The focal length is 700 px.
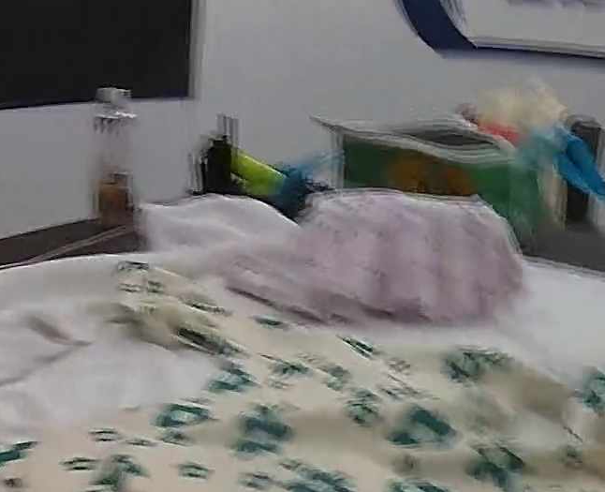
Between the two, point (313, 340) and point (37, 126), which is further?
point (37, 126)

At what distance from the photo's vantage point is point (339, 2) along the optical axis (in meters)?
3.160

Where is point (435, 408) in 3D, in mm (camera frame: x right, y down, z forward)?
(69, 84, 354)

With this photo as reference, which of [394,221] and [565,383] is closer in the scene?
[565,383]

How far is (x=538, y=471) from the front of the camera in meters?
0.295

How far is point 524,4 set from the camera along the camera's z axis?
2677 millimetres

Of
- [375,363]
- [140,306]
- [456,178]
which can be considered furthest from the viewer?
[456,178]

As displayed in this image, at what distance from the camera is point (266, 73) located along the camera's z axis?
3275 millimetres

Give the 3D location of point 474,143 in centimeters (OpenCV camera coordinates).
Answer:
(21.6, -13.7, 88.6)

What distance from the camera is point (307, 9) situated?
3.260m

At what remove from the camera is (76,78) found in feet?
8.256

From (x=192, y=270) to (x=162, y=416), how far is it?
0.331 metres

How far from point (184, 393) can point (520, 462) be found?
0.206 metres

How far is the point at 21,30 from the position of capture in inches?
90.24

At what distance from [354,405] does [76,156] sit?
7.843 feet

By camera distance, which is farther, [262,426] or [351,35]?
[351,35]

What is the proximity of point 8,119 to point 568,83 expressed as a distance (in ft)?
6.847

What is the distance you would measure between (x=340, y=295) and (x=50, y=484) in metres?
0.307

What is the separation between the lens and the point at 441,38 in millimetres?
2906

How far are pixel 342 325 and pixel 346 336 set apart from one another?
0.058 meters

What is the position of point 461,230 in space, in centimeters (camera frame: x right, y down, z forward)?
(13.3, -1.5, 58.6)

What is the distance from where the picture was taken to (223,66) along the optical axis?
121.61 inches

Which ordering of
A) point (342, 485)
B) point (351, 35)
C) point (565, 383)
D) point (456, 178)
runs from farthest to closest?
1. point (351, 35)
2. point (456, 178)
3. point (565, 383)
4. point (342, 485)
